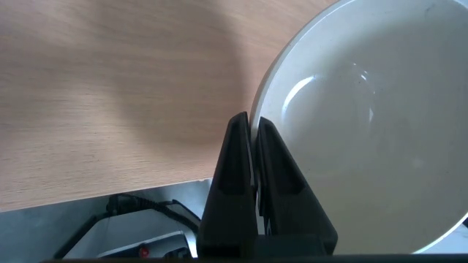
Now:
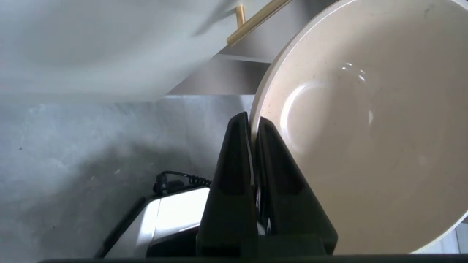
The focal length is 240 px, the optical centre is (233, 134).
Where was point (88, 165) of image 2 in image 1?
hidden
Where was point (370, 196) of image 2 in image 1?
out of view
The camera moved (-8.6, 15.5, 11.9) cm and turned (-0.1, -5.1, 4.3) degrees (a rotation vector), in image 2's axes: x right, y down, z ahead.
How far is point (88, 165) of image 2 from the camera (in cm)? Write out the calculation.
Match in image 1: hidden, so can't triangulate
Depth by eye ≈ 64.1 cm
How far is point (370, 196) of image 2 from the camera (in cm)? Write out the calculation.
Match in image 1: out of view, so can't triangulate
Depth by eye ≈ 18.3 cm
